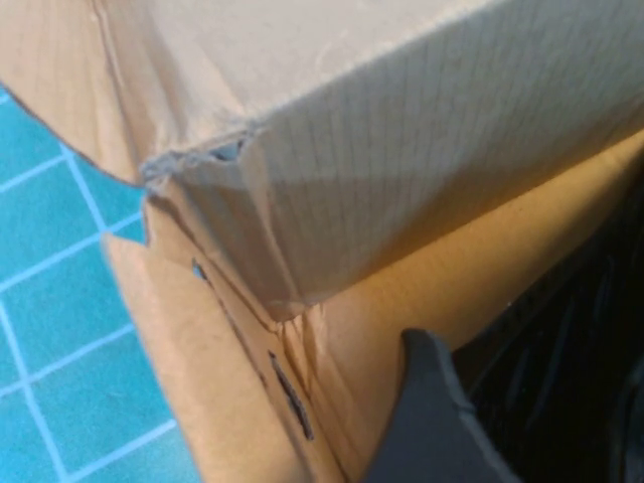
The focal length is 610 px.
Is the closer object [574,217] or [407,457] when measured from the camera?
[407,457]

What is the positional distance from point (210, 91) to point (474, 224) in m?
0.142

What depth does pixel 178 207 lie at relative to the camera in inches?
4.37

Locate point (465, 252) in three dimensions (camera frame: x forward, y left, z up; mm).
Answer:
(221, -54, -1)

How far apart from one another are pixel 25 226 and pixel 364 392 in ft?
0.490

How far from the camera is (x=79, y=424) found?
21.9 cm

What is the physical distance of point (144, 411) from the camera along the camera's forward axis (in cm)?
21.8

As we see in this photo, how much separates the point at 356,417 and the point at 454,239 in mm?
73

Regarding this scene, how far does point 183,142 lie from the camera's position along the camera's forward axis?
102 mm

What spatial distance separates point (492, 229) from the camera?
223 millimetres

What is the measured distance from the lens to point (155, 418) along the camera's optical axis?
0.713 feet

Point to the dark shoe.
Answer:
(564, 382)

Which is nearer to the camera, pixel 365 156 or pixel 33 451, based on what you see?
pixel 365 156

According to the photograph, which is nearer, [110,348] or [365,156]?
[365,156]

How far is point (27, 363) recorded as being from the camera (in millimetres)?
228

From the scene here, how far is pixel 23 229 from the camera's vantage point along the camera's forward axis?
0.802 ft

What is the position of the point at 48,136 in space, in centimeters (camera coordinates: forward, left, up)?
(25.7, 11.3, 4.7)
